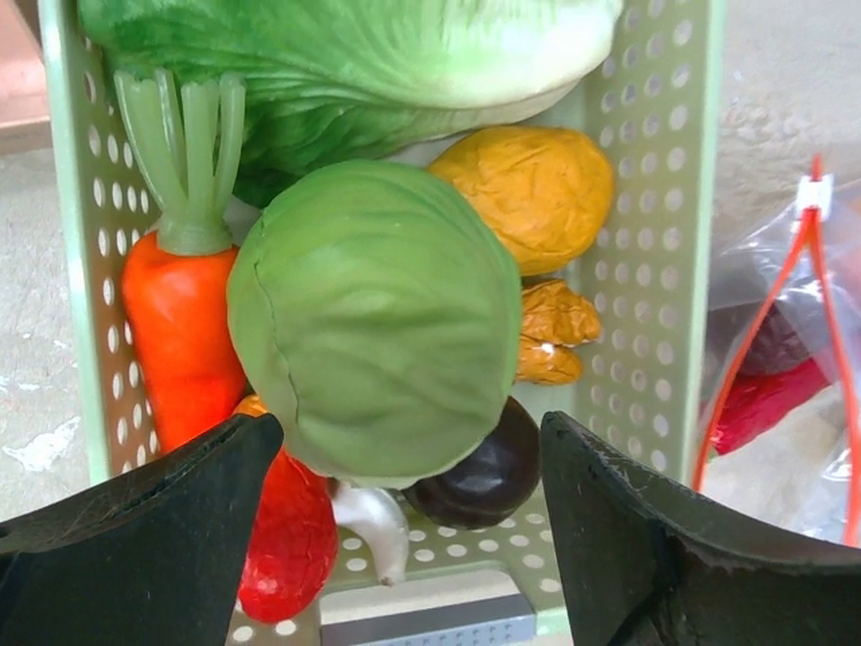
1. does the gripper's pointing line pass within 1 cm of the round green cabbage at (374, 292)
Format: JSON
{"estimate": false}
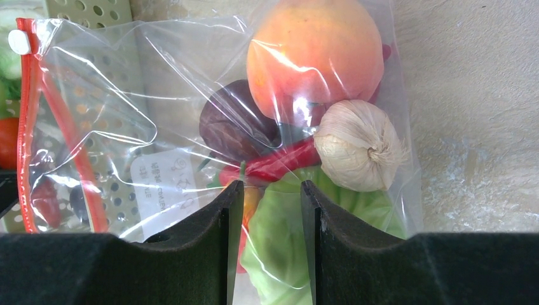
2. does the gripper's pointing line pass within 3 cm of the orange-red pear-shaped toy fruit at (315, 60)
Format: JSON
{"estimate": false}
